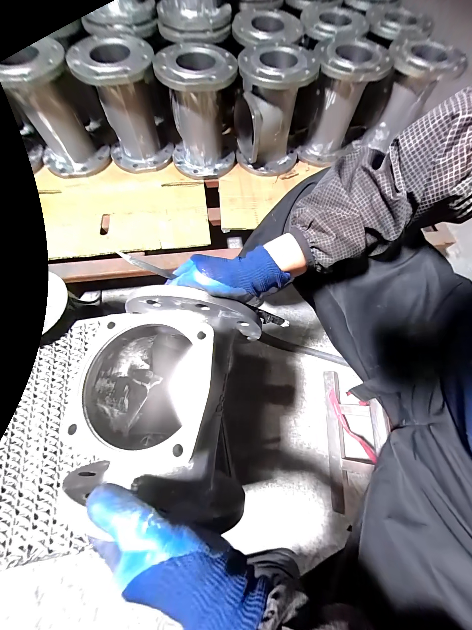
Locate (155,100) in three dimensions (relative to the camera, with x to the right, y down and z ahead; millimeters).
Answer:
(-301, -804, 836)

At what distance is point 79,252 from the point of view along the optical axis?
62.0 centimetres

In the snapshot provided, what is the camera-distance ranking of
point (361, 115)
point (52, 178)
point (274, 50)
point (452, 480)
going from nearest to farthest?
point (452, 480)
point (274, 50)
point (52, 178)
point (361, 115)

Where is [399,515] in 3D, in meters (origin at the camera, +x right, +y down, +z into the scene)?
(0.189, 0.231, 0.257)

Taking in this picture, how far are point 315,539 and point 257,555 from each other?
0.14 metres

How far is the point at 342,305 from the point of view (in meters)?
0.34

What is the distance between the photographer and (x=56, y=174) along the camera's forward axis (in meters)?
0.73

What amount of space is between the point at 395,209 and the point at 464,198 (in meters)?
0.05

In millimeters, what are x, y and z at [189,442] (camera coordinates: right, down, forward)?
(-45, 123, 214)

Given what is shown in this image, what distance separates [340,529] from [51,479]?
0.61 meters

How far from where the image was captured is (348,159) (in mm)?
253

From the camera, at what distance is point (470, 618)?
0.18 meters

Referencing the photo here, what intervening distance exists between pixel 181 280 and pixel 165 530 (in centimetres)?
23.5

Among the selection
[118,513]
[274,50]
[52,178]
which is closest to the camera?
[118,513]

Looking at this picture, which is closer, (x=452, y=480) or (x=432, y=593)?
(x=432, y=593)

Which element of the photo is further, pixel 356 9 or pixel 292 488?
pixel 356 9

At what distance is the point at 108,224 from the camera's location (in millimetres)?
683

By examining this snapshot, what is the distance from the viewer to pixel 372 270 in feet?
1.02

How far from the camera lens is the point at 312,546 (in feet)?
1.65

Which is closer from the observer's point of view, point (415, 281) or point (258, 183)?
point (415, 281)

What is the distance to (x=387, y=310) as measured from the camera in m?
0.33

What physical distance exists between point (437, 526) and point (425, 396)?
0.14 metres

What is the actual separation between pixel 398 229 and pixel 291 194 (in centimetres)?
18.6
